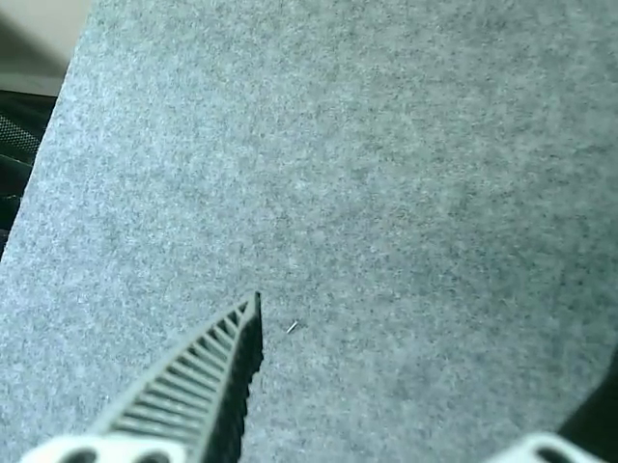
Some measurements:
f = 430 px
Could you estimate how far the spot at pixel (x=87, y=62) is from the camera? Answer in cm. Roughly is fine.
Around 35cm.

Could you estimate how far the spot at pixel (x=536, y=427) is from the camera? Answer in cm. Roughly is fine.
Around 20cm.

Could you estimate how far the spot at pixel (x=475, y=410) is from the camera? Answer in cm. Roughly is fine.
Around 21cm.

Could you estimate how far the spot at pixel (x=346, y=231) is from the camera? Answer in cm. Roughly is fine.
Around 24cm.

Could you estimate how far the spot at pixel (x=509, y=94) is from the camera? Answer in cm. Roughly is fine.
Around 23cm.

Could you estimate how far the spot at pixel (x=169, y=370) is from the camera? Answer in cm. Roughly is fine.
Around 9cm.

